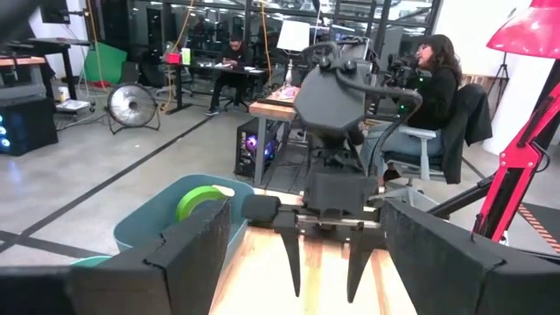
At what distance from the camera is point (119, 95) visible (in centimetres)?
339.7

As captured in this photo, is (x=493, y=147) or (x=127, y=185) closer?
(x=127, y=185)

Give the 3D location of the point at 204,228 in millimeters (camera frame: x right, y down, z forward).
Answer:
(-21, 19, 78)

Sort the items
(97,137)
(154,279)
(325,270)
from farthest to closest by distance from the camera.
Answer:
(97,137) > (325,270) > (154,279)

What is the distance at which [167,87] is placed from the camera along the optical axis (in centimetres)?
460.2

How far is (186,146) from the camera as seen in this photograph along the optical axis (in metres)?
3.208

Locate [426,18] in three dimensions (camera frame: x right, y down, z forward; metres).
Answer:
(2.062, -2.016, 3.997)

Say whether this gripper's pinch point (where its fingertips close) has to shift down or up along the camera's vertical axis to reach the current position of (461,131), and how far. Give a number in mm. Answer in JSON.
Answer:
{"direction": "up", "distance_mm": 210}

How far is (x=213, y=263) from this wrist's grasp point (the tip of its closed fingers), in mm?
40

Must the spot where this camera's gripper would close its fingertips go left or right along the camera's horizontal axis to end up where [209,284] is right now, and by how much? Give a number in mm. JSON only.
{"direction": "left", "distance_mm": 32}

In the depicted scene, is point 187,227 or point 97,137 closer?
point 187,227

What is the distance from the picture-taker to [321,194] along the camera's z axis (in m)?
0.257

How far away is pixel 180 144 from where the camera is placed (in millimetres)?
3245

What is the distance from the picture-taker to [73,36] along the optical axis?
12.425ft

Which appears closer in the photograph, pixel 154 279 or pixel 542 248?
pixel 154 279

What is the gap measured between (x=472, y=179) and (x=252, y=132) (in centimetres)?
231.0

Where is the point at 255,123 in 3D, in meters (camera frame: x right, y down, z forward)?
(-0.244, -0.332, 2.588)

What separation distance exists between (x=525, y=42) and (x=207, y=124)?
3.829 metres

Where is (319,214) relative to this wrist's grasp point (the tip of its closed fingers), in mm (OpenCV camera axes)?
(31, 39, 194)

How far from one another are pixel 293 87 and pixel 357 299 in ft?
6.481

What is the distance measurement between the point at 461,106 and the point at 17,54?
13.428 feet

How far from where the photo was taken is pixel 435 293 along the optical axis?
75 millimetres

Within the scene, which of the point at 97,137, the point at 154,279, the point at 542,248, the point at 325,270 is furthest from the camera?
the point at 97,137

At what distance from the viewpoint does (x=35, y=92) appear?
295.1cm

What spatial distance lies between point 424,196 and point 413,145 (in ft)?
1.891

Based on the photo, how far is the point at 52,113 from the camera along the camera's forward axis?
116.27 inches

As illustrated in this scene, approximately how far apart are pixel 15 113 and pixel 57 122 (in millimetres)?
991
